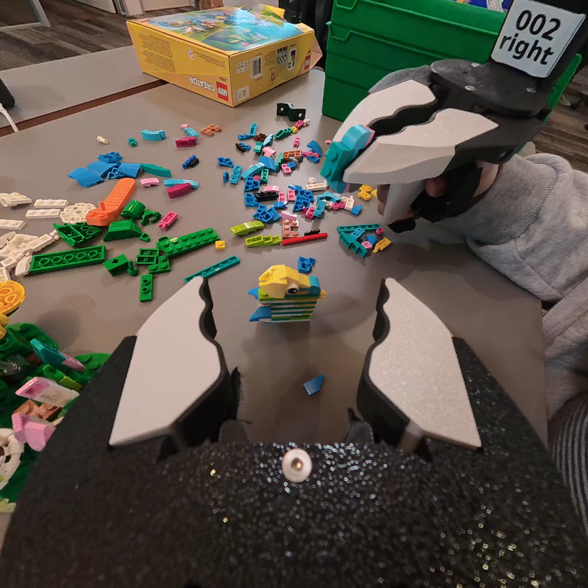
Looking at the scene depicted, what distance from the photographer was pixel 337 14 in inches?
12.16

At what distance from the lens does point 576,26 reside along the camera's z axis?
0.432 feet

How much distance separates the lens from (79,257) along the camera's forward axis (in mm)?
195

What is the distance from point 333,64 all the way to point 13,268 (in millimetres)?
437

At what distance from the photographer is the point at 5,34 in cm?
226.1

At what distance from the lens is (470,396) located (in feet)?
0.220

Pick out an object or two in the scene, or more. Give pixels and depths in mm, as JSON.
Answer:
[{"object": "grey table", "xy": [95, 305], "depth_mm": 181}, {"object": "orange brick separator", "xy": [111, 203], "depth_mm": 230}, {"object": "small striped fish build", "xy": [286, 299], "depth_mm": 160}, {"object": "loose blue slope", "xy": [313, 385], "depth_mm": 162}, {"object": "yellow box", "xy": [219, 54], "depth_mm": 337}]

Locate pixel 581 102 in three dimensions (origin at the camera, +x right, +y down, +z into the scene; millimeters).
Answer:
(3388, -2252, 2905)

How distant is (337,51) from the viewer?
334 millimetres

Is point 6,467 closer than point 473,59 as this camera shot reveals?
Yes

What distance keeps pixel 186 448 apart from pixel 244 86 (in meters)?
0.484

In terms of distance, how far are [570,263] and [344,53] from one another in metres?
0.364

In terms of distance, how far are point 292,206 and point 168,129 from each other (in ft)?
0.706

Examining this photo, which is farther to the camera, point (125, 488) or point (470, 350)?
point (470, 350)

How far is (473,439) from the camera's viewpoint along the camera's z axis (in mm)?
58

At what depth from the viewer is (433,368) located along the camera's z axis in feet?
0.246

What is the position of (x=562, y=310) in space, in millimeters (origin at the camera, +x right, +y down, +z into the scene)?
(234, 14, 215)

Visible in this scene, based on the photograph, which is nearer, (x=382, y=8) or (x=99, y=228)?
(x=99, y=228)
